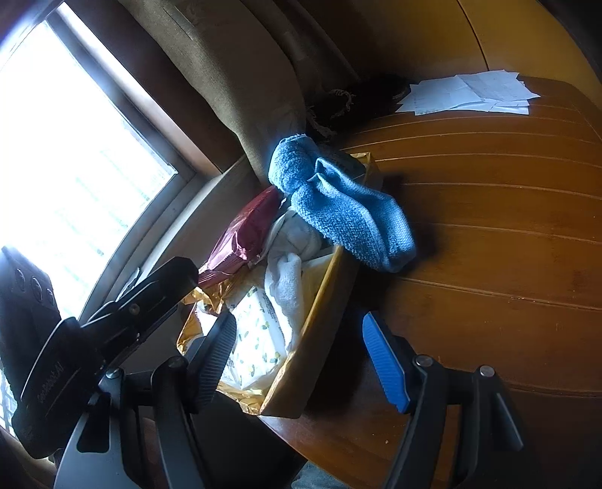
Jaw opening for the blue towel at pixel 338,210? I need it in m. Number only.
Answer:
0.054
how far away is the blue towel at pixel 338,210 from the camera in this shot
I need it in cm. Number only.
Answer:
19.7
